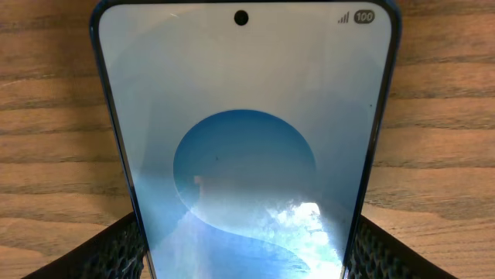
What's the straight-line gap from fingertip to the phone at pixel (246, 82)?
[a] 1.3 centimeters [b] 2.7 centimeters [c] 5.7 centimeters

c

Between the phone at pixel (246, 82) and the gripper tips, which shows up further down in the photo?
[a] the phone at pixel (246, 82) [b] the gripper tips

b

